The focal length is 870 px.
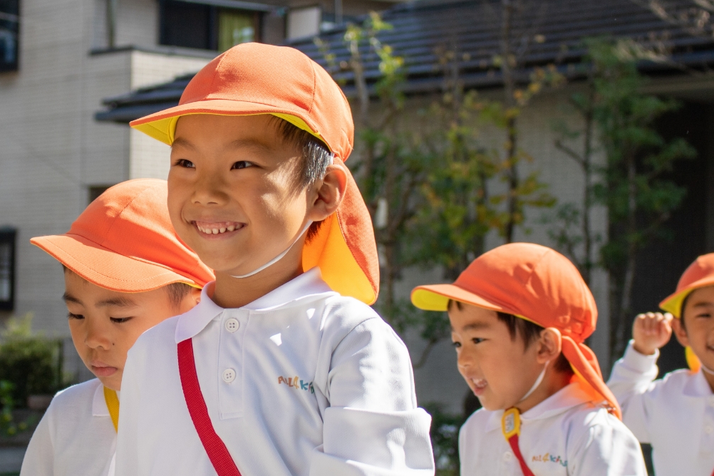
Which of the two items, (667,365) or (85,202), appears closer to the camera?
(667,365)

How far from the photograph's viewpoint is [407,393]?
1451 millimetres

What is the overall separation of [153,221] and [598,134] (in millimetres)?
6157

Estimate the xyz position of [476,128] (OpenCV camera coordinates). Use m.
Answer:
(1.12, -1.02, 8.16)

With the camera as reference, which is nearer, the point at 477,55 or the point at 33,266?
the point at 477,55

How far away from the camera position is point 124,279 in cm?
207

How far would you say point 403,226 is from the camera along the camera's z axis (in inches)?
304

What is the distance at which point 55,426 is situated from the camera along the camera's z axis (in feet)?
7.38

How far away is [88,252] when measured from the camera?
2136mm

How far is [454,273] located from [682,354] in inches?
108

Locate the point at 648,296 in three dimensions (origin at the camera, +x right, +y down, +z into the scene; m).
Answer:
(2.77, 0.55, 8.21)

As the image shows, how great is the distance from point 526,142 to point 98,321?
21.9 feet

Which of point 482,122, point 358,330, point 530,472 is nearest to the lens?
point 358,330

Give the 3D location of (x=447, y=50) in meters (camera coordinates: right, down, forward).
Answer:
(0.86, -1.77, 8.25)

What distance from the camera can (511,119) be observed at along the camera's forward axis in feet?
25.6

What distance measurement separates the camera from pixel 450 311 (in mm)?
2845

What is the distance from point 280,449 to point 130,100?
1024 cm

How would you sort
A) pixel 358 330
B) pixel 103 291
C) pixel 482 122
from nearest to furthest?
1. pixel 358 330
2. pixel 103 291
3. pixel 482 122

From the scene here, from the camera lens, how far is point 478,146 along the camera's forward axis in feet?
26.6

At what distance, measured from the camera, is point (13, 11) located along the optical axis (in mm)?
14131

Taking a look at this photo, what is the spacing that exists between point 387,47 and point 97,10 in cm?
711

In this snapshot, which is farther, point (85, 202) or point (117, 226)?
point (85, 202)

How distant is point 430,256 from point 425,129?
1647 mm
